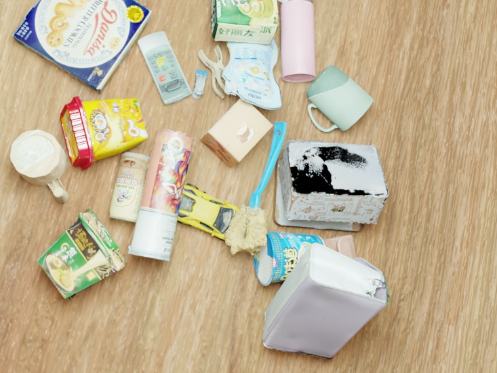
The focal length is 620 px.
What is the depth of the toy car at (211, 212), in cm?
111.7
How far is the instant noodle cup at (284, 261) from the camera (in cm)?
111.1
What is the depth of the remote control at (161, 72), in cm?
115.9
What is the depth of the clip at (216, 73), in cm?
116.3
